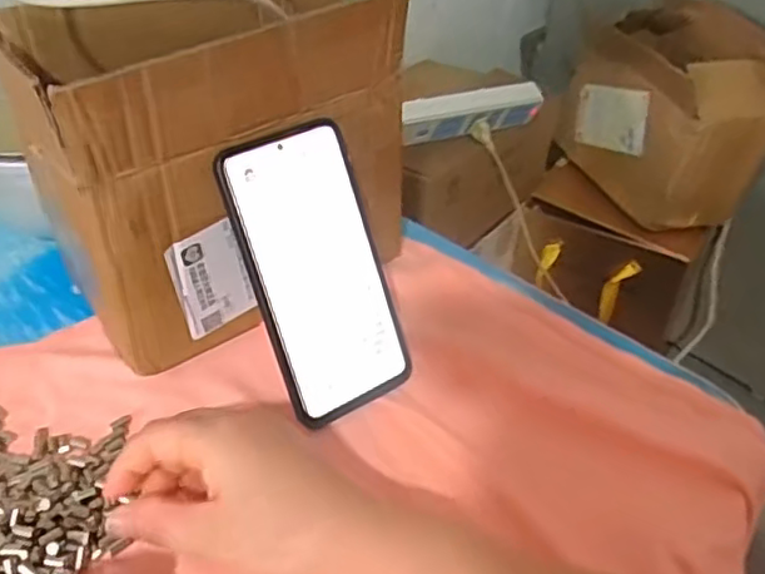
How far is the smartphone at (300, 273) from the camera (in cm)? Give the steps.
Opposite edges: (273, 132), (363, 406)
True size across the line of sight: about 16.2 cm
Size in the image = sqrt((363 - 273)^2 + (406 - 132)^2) = 288 px
Focal length: about 720 px
Distance from the camera = focal length * true size / size in the image = 720 * 16.2 / 288 = 40.5 cm
